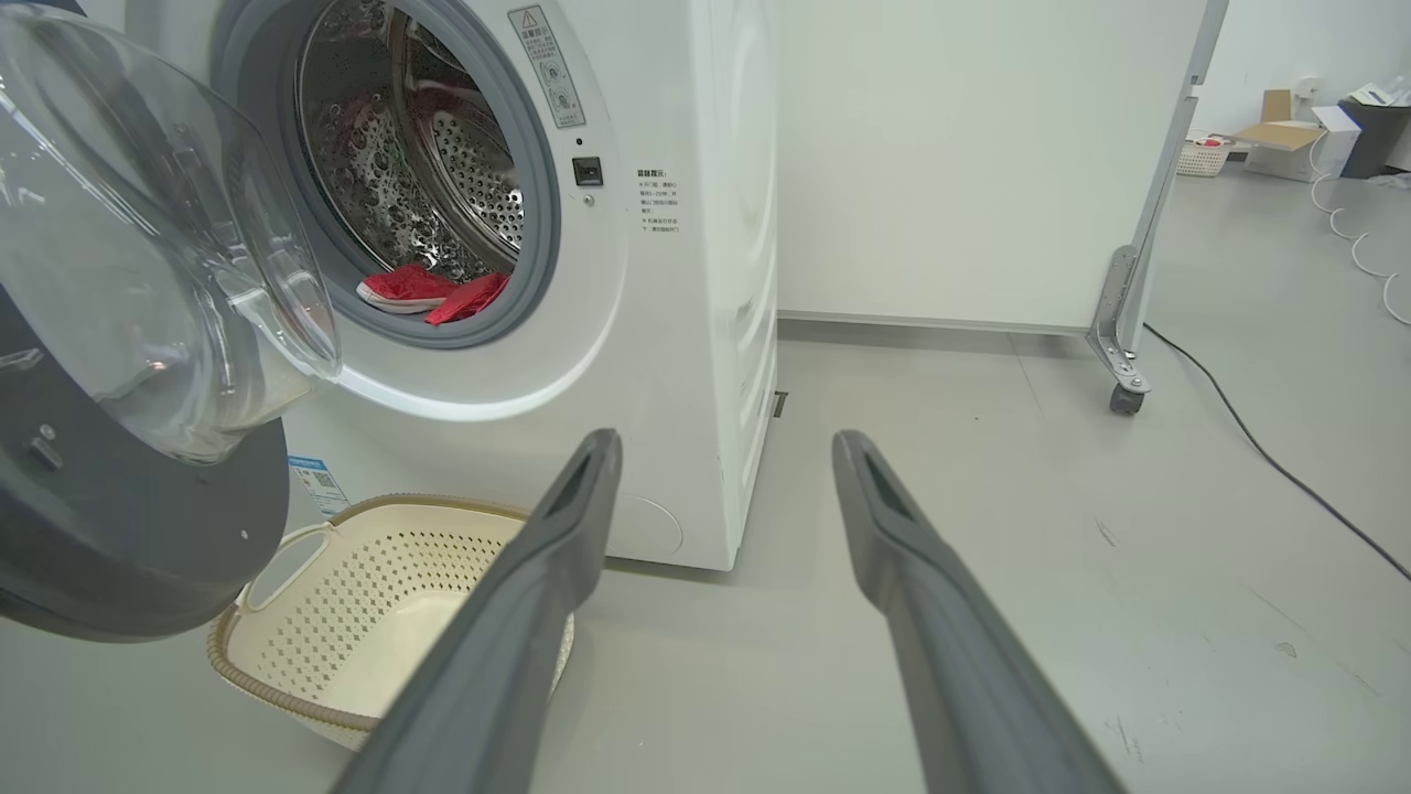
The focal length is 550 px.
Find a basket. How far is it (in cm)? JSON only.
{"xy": [321, 648], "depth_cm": 50.9}
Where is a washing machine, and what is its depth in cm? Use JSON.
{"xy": [521, 139], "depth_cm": 37.8}
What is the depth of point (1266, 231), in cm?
141.5
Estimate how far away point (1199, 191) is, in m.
1.776
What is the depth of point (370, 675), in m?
0.522
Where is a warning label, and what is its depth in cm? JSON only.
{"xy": [658, 202], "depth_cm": 37.6}
